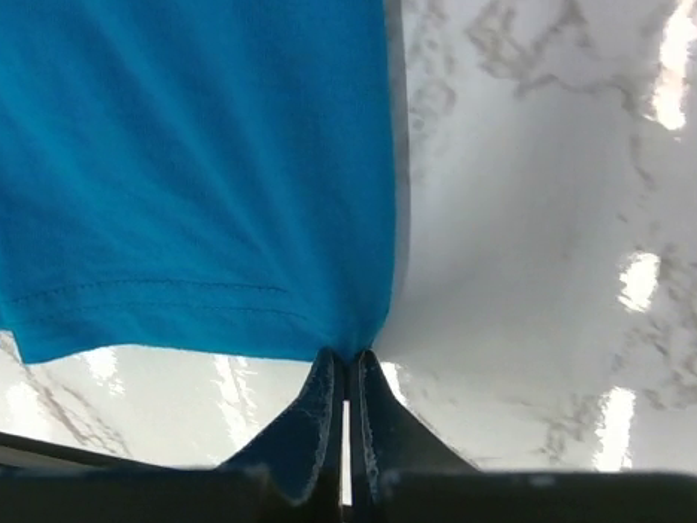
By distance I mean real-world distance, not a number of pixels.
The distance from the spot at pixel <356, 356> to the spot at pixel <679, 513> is 108 mm.
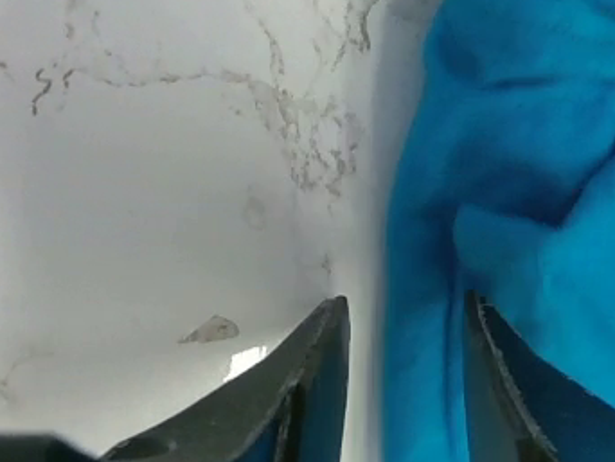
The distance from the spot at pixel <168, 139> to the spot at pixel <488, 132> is 68 mm.
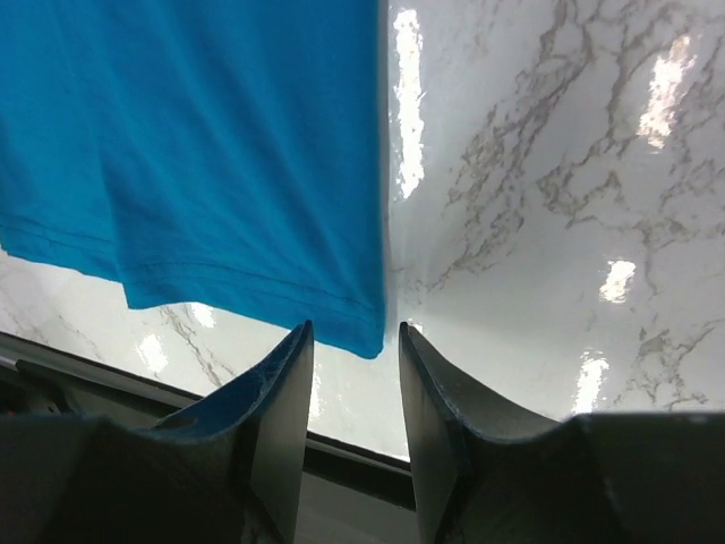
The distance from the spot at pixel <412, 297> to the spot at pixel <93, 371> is 252 mm.
